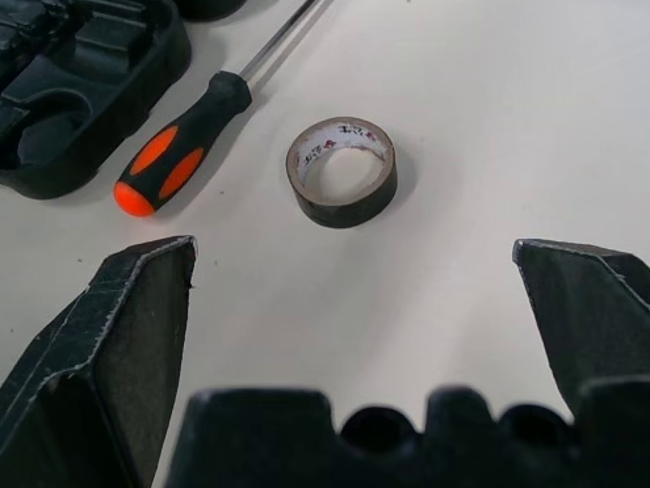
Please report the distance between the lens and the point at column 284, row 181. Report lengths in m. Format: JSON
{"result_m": 0.254}
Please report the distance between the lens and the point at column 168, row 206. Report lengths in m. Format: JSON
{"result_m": 0.260}
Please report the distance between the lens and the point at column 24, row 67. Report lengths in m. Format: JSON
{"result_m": 0.324}
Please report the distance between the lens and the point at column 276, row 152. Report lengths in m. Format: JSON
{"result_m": 0.263}
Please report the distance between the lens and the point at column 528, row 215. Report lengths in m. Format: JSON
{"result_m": 0.220}
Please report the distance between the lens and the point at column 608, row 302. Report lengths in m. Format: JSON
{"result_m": 0.073}
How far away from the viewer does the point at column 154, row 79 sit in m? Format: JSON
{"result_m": 0.284}
